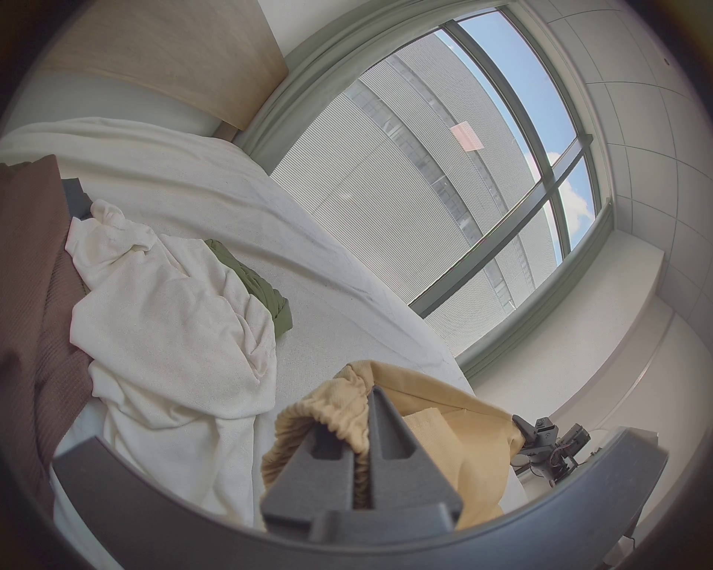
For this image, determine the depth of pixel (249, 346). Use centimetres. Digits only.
16.0

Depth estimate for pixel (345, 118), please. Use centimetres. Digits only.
85.4

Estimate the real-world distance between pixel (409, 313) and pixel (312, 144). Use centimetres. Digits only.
111.5

